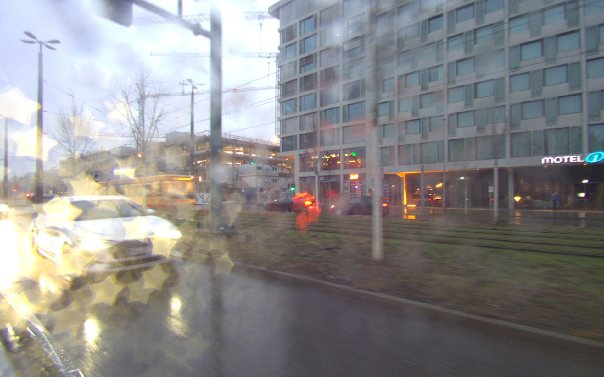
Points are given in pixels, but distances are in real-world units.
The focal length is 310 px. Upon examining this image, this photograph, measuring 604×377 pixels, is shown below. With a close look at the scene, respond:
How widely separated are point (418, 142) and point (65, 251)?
3681 cm

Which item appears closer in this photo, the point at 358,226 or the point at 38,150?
the point at 358,226

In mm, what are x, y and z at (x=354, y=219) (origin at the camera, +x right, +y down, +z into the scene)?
(2986, 1645, 16522)

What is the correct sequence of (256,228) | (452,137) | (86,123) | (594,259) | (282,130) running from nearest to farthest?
(594,259), (256,228), (86,123), (452,137), (282,130)

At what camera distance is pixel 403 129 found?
3830 centimetres

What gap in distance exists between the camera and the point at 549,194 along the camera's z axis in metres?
30.5

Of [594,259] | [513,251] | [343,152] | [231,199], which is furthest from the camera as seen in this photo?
[231,199]

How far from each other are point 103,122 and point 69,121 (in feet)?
31.5

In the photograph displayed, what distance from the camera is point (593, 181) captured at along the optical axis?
2857 cm

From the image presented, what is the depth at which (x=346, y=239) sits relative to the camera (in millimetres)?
8982

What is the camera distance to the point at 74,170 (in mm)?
18943

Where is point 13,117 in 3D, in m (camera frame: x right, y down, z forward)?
(-39.34, -9.41, 43.57)

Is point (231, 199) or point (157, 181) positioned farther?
point (231, 199)

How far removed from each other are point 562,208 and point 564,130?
7.21m

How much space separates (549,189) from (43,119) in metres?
43.9

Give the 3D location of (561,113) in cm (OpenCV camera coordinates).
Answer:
(2398, -658, 2854)

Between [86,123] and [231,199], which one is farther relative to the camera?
[231,199]

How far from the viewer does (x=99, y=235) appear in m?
5.76

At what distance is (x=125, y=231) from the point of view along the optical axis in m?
6.04

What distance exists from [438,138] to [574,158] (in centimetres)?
1185

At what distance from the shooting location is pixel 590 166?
2866 centimetres

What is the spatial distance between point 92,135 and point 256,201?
130 feet

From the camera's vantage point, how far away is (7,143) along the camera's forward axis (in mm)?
43620
